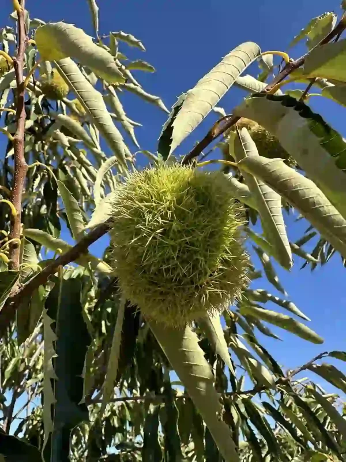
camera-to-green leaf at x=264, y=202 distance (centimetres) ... 43
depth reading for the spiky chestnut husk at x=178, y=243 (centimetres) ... 37
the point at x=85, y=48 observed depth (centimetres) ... 37
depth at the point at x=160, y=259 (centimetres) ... 37
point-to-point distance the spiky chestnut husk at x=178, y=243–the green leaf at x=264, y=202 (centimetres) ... 9
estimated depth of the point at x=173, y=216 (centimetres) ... 37
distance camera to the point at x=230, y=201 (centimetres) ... 39
